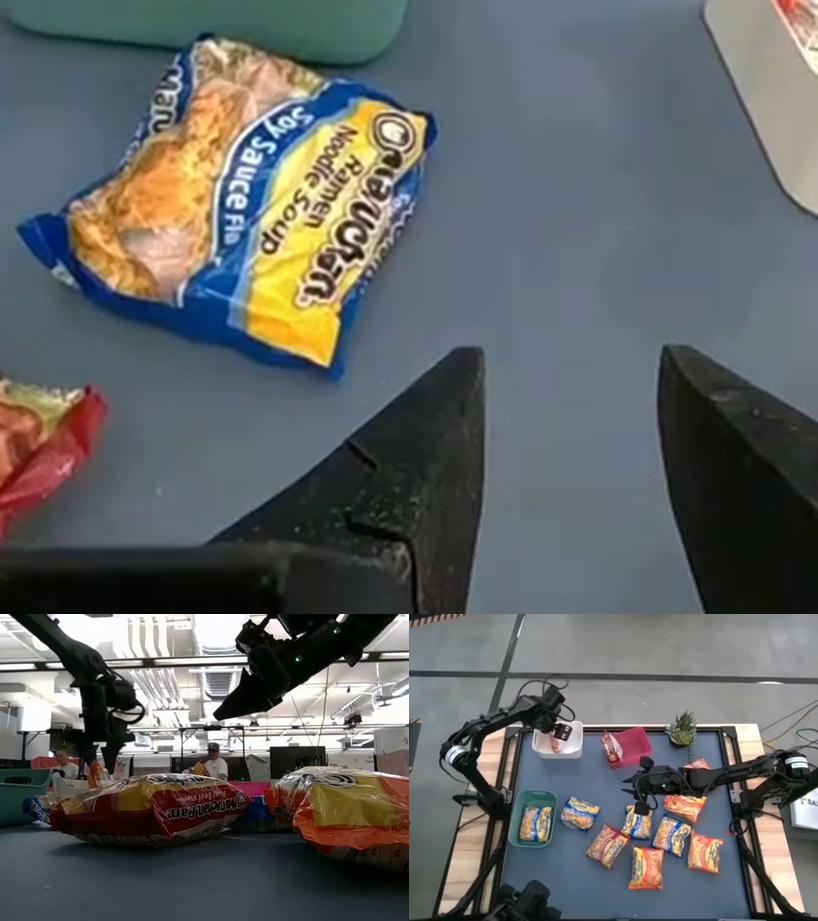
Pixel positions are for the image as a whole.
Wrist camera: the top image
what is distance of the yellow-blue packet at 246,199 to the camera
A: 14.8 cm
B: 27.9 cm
B: 27.9 cm
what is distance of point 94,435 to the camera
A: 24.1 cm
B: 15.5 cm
A: 24.1 cm
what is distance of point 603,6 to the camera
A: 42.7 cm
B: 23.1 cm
A: 42.7 cm
